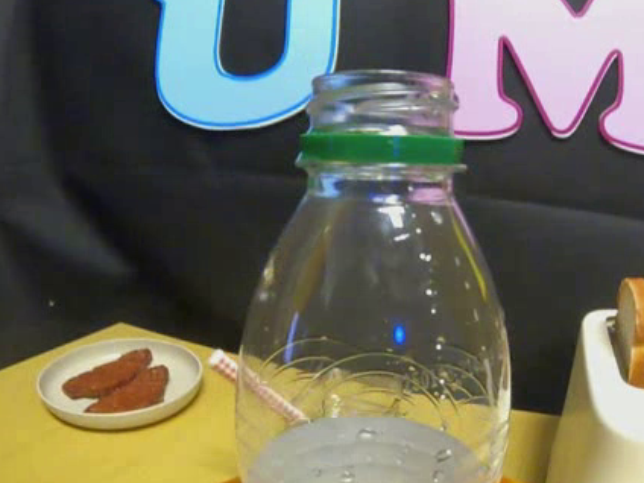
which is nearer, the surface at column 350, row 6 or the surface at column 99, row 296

The surface at column 350, row 6, by the look of it.

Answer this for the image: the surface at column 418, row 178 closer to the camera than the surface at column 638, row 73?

Yes

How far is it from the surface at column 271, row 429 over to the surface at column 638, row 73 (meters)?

0.557 m or so.

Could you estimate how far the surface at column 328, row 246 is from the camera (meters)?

Somewhere near 0.094 m.

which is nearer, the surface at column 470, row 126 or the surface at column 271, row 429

The surface at column 271, row 429, I think.

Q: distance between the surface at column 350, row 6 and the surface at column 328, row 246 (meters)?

I'd say 0.578 m.

